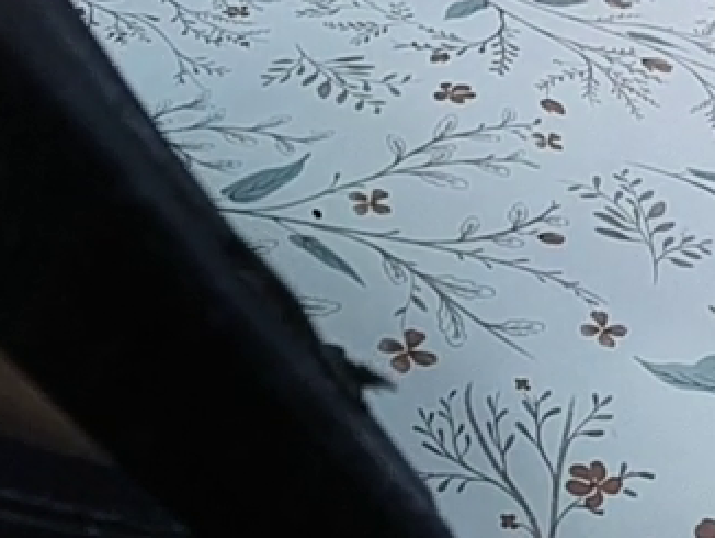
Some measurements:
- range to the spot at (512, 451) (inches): 6.6
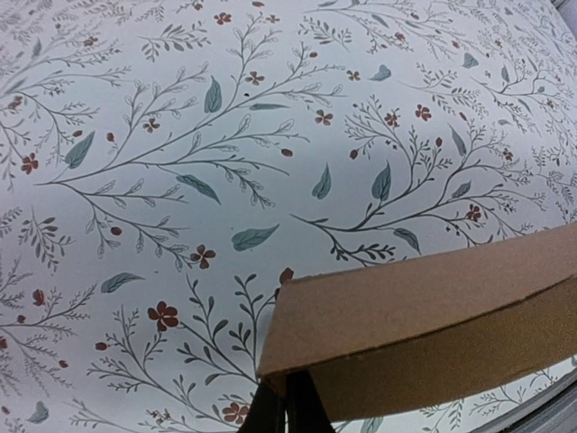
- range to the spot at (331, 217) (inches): 8.1
